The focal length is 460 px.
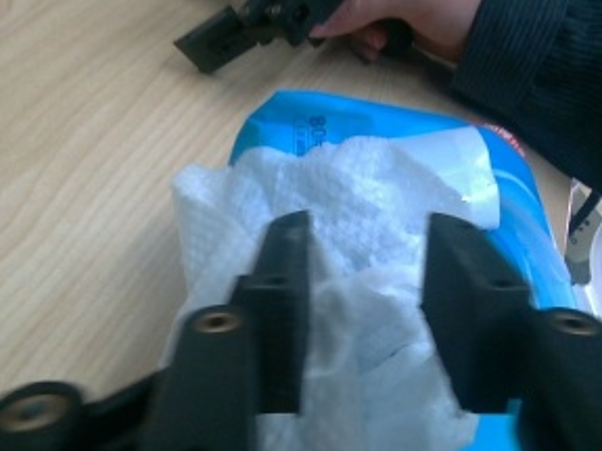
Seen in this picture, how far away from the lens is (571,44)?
0.797 feet

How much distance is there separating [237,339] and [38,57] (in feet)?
0.806

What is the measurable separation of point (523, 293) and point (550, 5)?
23.7cm

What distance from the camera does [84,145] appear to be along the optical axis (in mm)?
224

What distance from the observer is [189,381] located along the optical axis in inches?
2.39

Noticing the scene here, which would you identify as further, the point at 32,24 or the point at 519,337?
the point at 32,24

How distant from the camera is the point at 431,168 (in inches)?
5.65

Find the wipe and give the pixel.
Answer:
(343, 195)

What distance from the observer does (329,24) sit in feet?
0.800

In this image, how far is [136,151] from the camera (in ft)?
0.749

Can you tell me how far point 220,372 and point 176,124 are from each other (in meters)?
0.202

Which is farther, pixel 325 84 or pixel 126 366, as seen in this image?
pixel 325 84

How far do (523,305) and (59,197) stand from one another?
0.648 ft

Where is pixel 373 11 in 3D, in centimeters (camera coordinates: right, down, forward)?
(3.9, -11.5, 24.5)

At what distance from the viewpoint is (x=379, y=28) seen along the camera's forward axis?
275 millimetres

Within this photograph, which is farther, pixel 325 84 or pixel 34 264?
pixel 325 84

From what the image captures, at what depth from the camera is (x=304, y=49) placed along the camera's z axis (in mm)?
299

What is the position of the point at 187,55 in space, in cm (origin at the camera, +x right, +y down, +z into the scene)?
(-6.2, -9.4, 25.6)
